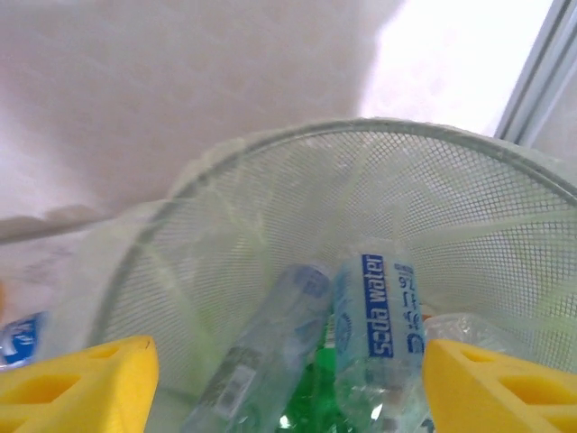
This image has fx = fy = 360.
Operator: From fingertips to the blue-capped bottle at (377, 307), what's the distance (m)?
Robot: 0.160
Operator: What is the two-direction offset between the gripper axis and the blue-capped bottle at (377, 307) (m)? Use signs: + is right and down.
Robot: (0.058, 0.082)
